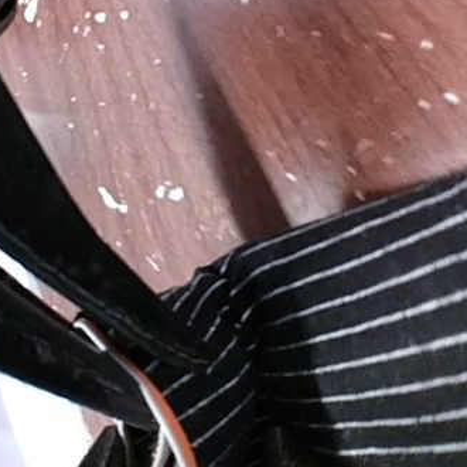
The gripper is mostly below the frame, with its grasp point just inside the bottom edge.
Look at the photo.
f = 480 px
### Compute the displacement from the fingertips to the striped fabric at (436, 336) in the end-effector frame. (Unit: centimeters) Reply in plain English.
3.6 centimeters to the right, 4.0 centimeters up and 1.2 centimeters back from the fingertips.

